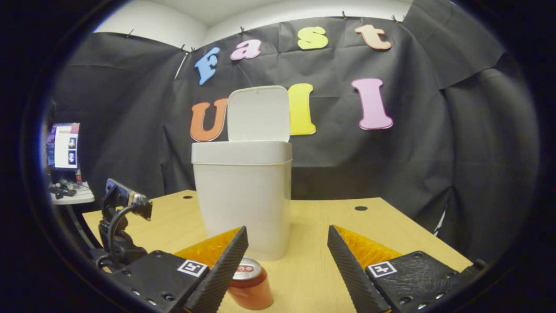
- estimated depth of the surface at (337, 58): 72.1 centimetres.
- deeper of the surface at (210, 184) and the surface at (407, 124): The surface at (407, 124).
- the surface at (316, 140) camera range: 76.2 centimetres.
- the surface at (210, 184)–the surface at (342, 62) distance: 89.2 centimetres.
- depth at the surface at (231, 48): 97.0 centimetres.
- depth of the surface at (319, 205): 69.7 centimetres.
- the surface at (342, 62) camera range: 71.2 centimetres.
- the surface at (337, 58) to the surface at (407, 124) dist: 54.3 centimetres.
